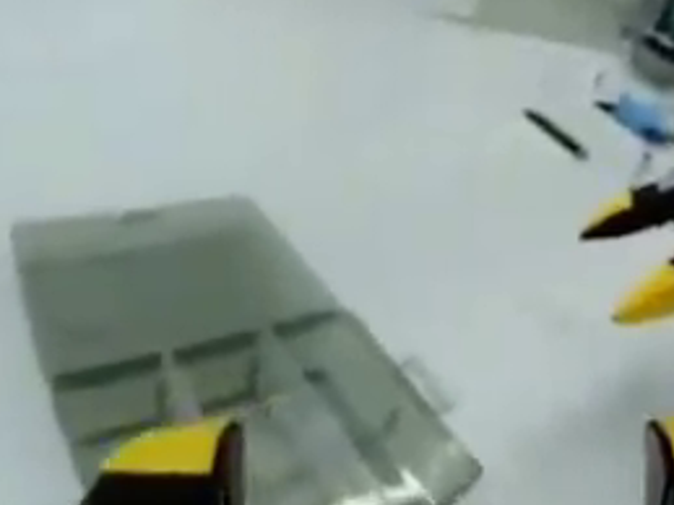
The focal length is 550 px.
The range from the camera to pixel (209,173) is 43 cm.
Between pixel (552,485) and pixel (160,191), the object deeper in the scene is pixel (160,191).
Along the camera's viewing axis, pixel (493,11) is 113 cm out.
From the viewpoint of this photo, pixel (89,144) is 41 cm away.
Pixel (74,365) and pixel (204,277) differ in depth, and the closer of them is pixel (74,365).
